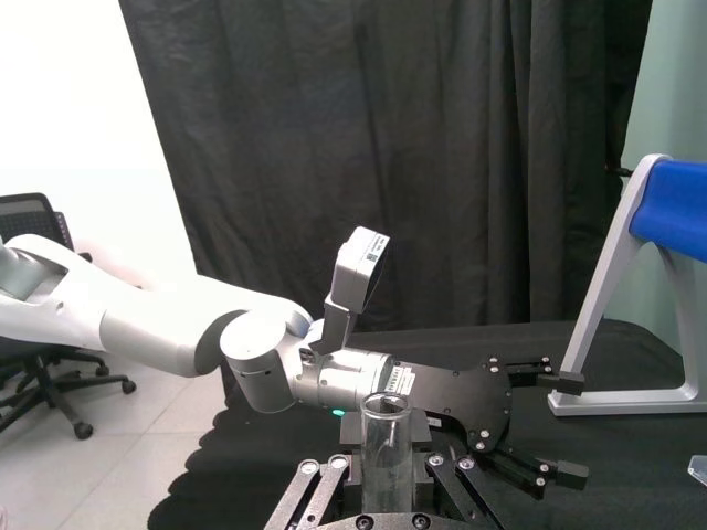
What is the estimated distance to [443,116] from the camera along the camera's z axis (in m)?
1.055

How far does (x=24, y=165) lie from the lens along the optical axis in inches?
87.89

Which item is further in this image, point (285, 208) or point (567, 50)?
point (285, 208)

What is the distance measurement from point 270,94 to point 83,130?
1.406 metres

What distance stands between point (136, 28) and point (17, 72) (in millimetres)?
1294

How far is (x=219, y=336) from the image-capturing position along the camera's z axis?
421 millimetres

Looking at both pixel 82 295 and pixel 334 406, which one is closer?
pixel 334 406

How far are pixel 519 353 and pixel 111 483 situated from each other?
4.858ft

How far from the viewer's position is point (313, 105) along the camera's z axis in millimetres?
1163

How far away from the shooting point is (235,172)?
1.307m

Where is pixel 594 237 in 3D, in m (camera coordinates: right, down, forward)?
(0.428, -0.062, 0.782)

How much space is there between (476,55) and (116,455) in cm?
174.8

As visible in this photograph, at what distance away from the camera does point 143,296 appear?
0.439 meters

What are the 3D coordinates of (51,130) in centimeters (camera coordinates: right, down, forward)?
(-151.0, -69.7, 212.2)

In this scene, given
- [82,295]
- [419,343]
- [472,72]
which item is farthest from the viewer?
[472,72]

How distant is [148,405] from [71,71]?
1570mm

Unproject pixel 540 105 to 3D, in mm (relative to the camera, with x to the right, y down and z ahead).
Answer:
(316, -288, 746)

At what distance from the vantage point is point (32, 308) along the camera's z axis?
1.439 ft

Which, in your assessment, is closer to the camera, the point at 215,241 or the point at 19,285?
the point at 19,285

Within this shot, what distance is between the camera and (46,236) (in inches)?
79.35

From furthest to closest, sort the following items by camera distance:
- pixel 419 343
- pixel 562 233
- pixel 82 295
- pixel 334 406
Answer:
1. pixel 562 233
2. pixel 419 343
3. pixel 82 295
4. pixel 334 406

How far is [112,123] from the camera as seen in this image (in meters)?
2.020

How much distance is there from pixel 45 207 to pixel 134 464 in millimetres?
1254
